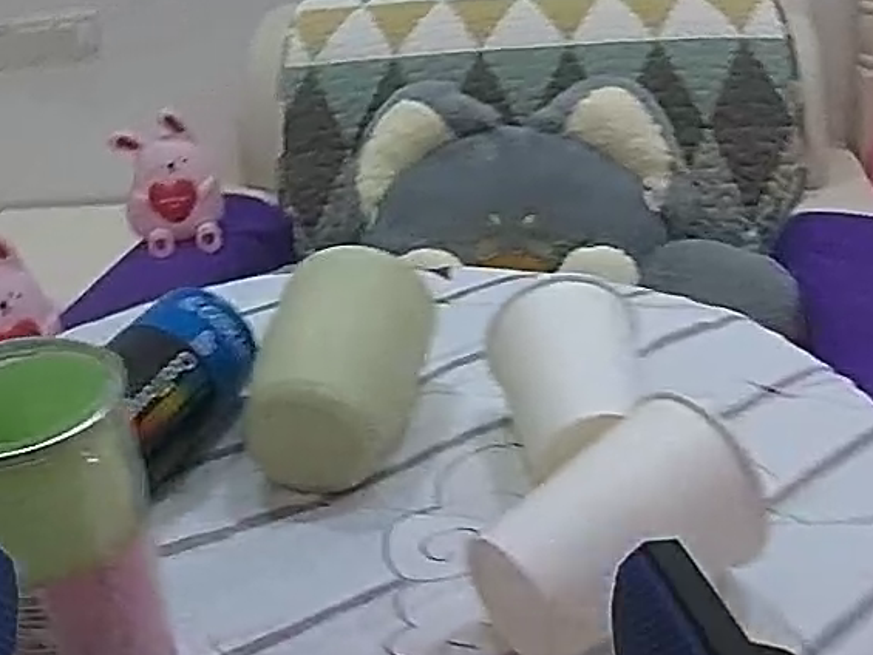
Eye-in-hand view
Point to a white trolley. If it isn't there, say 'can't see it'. can't see it
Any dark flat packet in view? no
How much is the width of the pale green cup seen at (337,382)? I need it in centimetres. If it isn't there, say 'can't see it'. approx. 7.3cm
